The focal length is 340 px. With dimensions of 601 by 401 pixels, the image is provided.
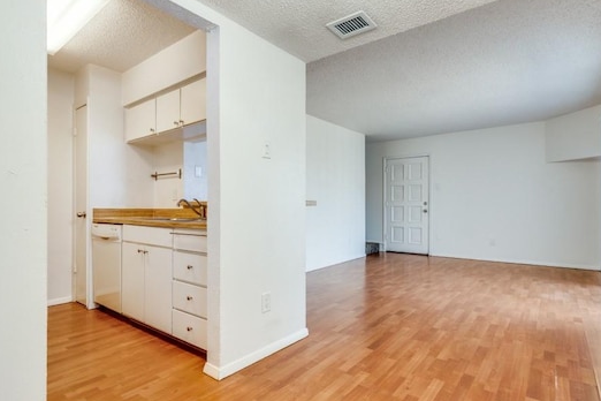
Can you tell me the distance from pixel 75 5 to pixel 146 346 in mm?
2361

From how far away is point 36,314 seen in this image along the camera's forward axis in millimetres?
1269

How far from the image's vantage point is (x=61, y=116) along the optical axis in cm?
354

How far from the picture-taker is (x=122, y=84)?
140 inches

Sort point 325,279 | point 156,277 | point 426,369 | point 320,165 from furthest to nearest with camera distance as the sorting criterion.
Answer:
point 320,165 → point 325,279 → point 156,277 → point 426,369

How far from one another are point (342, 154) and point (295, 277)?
3.89 m

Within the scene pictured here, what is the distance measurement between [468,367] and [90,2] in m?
3.35

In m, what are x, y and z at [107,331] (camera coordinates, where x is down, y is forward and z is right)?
(1.04, 2.68, -1.53)

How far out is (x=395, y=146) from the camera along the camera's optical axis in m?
7.04

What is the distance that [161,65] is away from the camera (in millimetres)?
3028

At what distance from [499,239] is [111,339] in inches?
232

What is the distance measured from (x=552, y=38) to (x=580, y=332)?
234cm

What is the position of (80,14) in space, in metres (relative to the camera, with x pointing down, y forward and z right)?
(-1.27, 2.37, -1.51)

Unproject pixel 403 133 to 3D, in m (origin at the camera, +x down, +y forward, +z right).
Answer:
(-1.26, 6.32, 1.95)

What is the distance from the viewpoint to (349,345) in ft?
7.84

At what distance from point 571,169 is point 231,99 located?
219 inches

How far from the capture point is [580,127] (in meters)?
4.79

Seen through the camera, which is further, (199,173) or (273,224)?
(199,173)

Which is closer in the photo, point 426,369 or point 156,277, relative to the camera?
point 426,369

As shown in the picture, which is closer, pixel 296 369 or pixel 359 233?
pixel 296 369

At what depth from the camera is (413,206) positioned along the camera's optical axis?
22.2 feet

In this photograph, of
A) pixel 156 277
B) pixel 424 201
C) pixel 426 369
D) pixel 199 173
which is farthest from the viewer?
pixel 424 201

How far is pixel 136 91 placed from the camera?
336 cm
